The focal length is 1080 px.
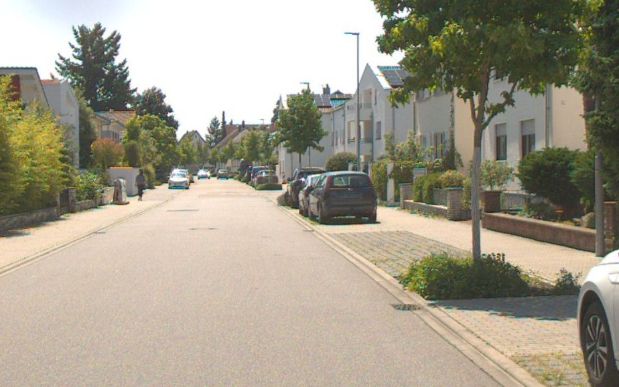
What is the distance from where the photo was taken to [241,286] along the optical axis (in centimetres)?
1421

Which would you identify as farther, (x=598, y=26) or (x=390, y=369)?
(x=598, y=26)

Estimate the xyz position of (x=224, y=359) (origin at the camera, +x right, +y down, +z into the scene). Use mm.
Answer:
(-681, 1278, 8704)

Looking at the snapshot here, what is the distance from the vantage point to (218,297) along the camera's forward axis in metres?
12.9

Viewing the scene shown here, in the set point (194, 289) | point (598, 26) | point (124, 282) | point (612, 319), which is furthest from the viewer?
point (598, 26)

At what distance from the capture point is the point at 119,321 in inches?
430

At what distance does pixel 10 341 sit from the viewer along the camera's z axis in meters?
9.85

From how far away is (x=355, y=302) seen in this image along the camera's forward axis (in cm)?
1239

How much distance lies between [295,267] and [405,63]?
3.91 m

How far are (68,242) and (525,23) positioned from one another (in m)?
14.5

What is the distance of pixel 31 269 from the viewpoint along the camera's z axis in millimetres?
17503

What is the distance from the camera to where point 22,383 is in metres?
7.83

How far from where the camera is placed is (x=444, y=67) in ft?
50.6

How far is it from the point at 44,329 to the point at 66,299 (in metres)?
2.47

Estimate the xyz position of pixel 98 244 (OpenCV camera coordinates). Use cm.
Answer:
(-459, 105, 2333)

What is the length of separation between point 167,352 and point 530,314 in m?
4.05

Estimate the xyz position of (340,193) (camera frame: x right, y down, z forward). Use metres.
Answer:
(0.91, -0.01, 31.87)

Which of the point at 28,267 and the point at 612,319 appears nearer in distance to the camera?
the point at 612,319

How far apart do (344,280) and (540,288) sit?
2709mm

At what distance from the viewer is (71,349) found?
30.4 feet

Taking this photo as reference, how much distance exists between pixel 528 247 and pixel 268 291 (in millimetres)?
7535

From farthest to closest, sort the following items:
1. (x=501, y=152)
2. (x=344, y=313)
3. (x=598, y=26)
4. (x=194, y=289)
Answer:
(x=501, y=152), (x=598, y=26), (x=194, y=289), (x=344, y=313)

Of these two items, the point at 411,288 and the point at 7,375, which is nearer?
the point at 7,375
